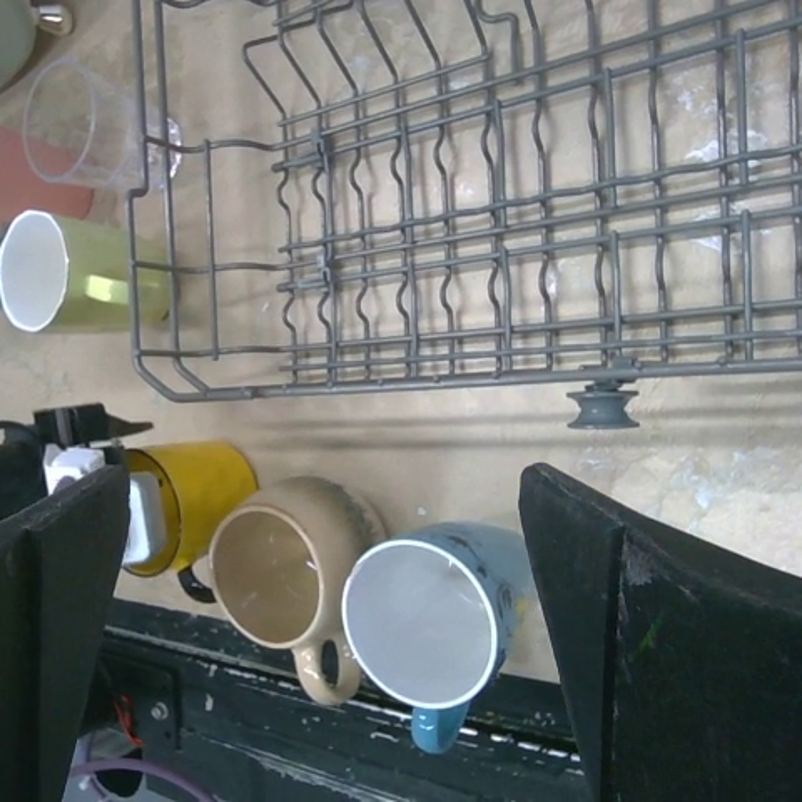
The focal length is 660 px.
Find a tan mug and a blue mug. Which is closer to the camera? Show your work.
Tan mug: pixel (286, 550), depth ≈ 43.2 cm
Blue mug: pixel (435, 597), depth ≈ 35.8 cm
Comparison: 35.8 < 43.2
Answer: blue mug
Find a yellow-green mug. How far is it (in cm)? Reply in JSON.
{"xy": [47, 263], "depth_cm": 48.4}
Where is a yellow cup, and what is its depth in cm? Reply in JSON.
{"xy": [204, 477], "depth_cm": 45.3}
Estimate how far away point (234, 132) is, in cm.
48.6
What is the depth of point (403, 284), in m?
0.41
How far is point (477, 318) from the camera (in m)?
0.39
